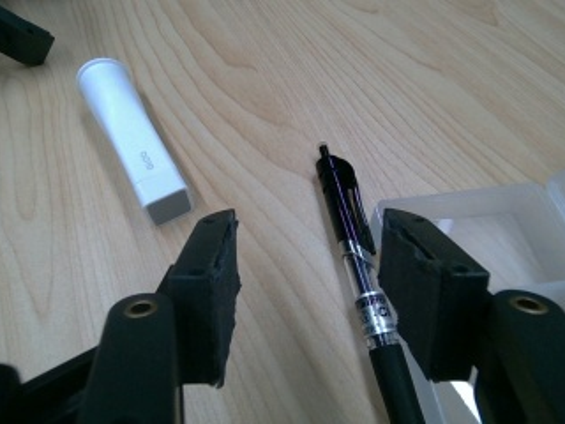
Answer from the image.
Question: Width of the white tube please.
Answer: 19 mm.

